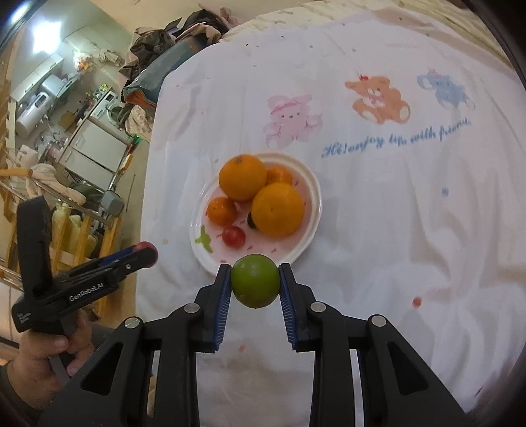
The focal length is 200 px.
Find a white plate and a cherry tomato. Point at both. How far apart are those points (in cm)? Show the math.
White plate: pixel (309, 183), depth ≈ 25.5 cm
Cherry tomato: pixel (233, 236), depth ≈ 26.8 cm
Difference across the image ≈ 12.1 cm
Depth difference = 26.8 - 25.5 = 1.3 cm
Straight-line distance = √(difference across the image² + depth difference²) = √(12.1² + 1.3²) = 12.2 cm
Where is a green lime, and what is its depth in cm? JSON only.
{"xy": [254, 285], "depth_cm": 10.7}
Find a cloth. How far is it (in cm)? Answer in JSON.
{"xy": [394, 213], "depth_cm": 19.4}
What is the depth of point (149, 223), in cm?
36.4
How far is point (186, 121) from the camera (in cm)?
44.8
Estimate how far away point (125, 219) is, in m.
1.562
